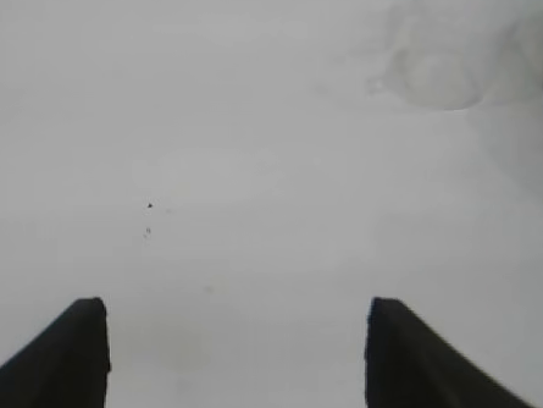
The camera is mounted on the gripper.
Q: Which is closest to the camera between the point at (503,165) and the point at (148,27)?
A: the point at (503,165)
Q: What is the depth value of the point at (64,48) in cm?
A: roughly 48.5 cm
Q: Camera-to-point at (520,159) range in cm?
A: roughly 42.4 cm
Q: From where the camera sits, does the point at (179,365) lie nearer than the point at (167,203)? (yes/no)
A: yes
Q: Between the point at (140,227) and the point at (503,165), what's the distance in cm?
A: roughly 23.9 cm
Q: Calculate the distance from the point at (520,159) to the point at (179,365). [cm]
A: roughly 25.7 cm
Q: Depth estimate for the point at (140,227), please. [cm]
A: roughly 39.1 cm
